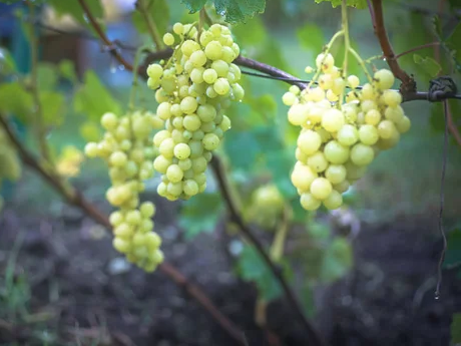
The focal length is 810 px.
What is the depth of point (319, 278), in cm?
148.3
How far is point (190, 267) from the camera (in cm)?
176.0
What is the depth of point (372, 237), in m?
1.87
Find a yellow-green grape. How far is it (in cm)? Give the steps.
Pixel: (192, 105)
Edges: (176, 198), (212, 25)
Apparent size = sqrt((212 - 176)^2 + (198 - 25)^2) = 177 px
Actual size ≈ 17.9 cm
Distance from the camera = focal length * actual size / apparent size = 810 * 17.9 / 177 = 81.9 cm
